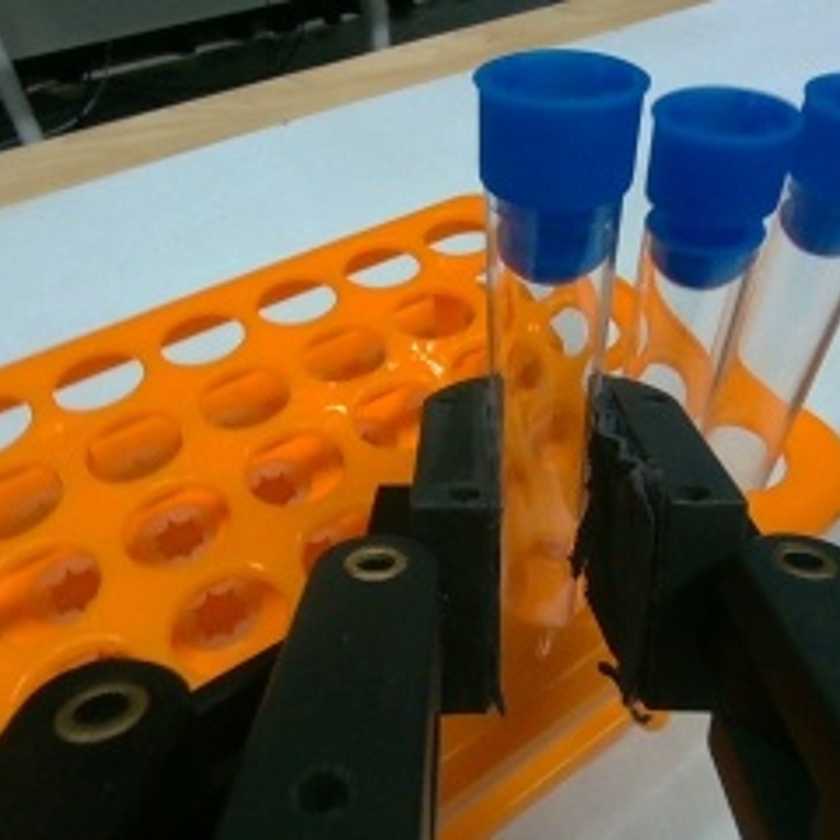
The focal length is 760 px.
With the camera as the reference point, is the blue cap @ (726,131) farther or closer than the orange rack @ (89,509)?

closer

From the camera's view, to reach the blue cap @ (726,131), which way must the orange rack @ (89,509) travel horizontally?

right

width of the blue cap @ (726,131) less than 3 centimetres? Reply YES or NO.

YES

